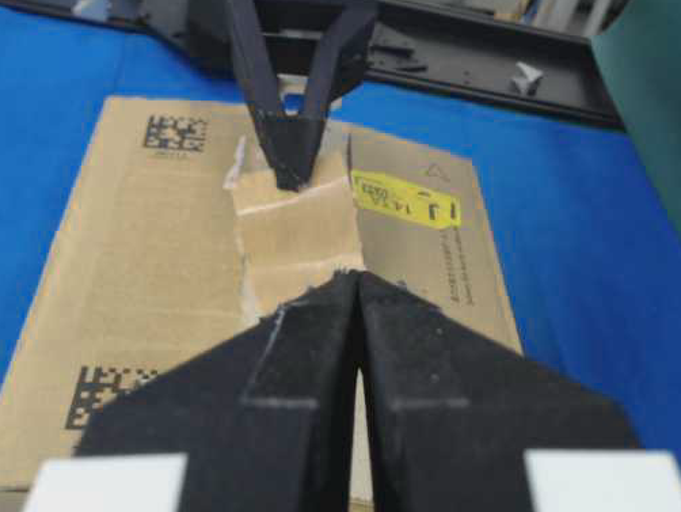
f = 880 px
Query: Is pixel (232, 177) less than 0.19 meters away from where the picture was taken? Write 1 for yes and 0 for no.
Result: 0
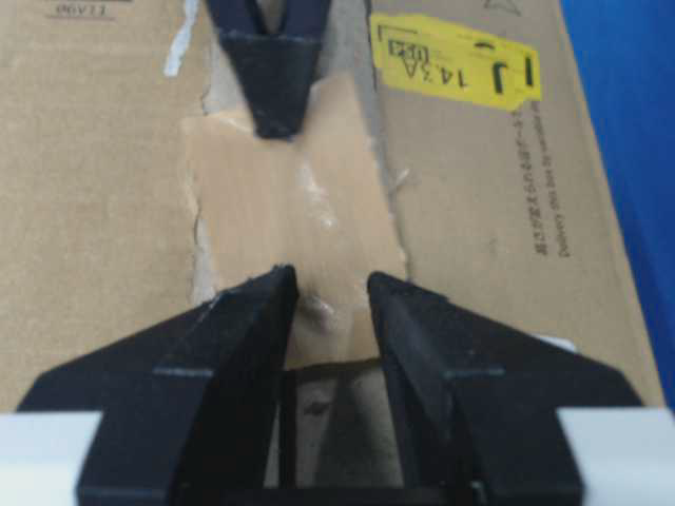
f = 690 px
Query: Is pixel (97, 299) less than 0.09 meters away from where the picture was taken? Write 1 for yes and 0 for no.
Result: 0
